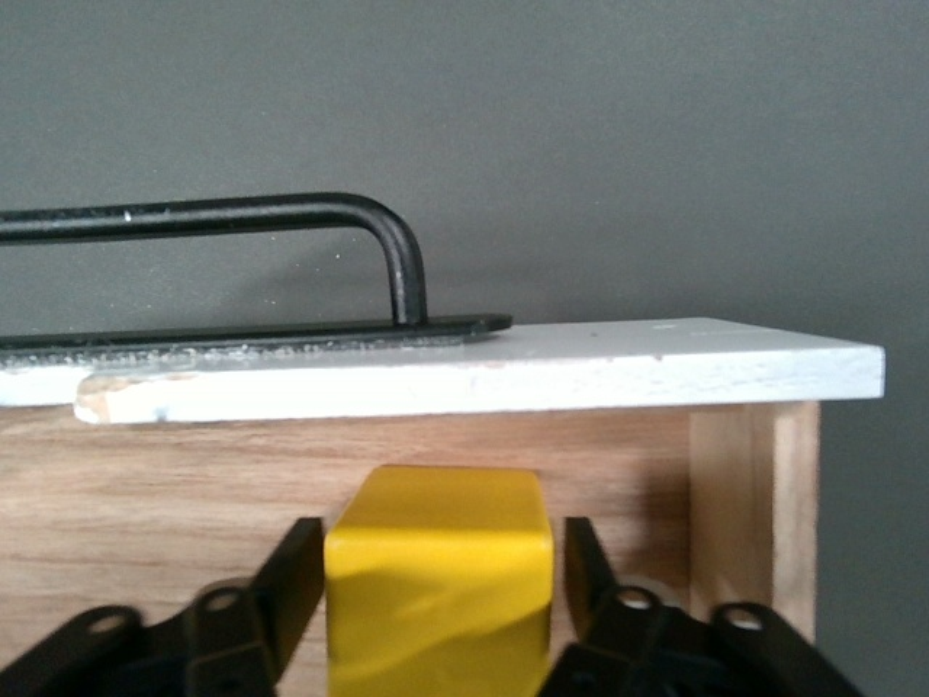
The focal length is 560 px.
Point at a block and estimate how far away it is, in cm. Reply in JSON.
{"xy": [440, 555], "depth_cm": 12.9}
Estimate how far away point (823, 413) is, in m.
0.280
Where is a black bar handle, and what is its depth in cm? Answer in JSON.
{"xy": [259, 214], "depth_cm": 13.0}
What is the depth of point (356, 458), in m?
0.170
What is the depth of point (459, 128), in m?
0.263
